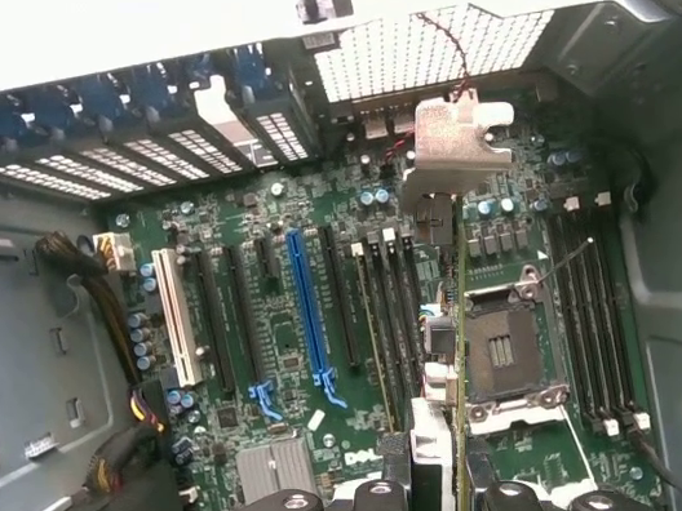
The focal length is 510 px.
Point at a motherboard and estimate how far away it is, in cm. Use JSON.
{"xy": [291, 303], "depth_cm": 32.6}
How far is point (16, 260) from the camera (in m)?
0.25
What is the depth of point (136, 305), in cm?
32.3
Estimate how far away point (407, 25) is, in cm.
21.7
